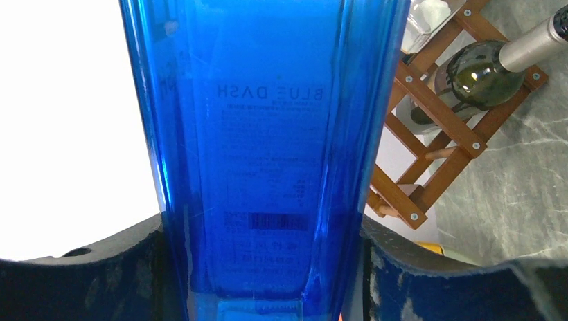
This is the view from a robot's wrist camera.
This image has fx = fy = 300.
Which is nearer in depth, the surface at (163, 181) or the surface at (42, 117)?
the surface at (163, 181)
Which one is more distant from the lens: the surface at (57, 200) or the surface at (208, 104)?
the surface at (57, 200)
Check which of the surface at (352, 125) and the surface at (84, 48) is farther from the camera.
the surface at (84, 48)
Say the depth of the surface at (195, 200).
0.090 meters
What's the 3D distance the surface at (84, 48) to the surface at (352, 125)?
0.648 meters
